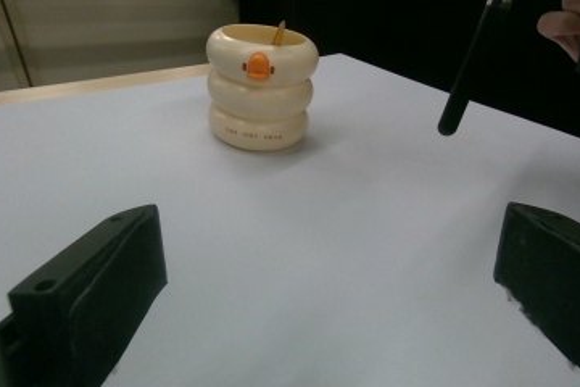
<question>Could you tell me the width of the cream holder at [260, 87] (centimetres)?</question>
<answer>10</answer>
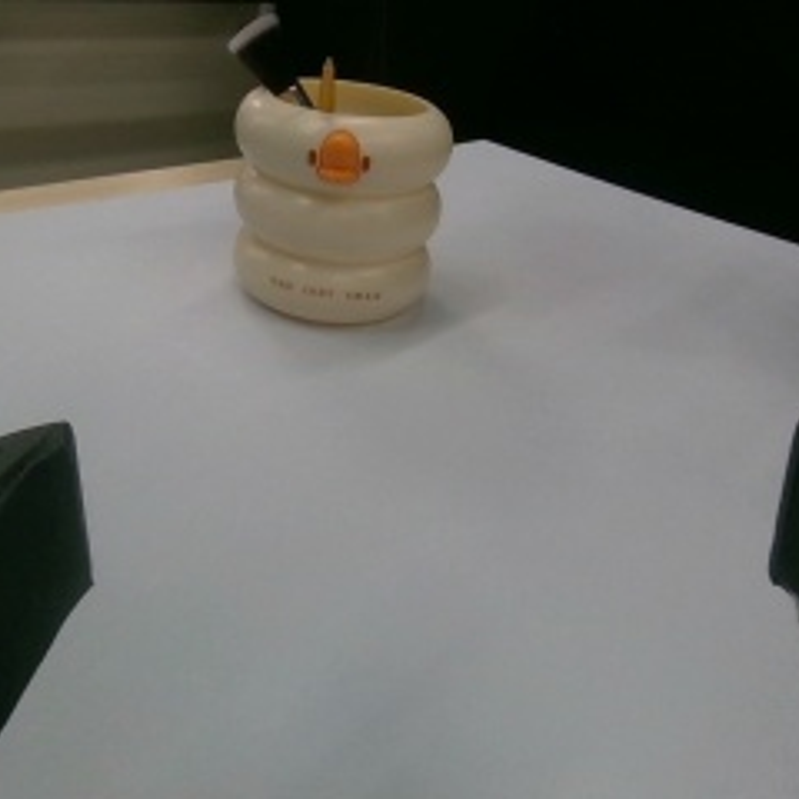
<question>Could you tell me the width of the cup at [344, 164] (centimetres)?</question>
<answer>10</answer>
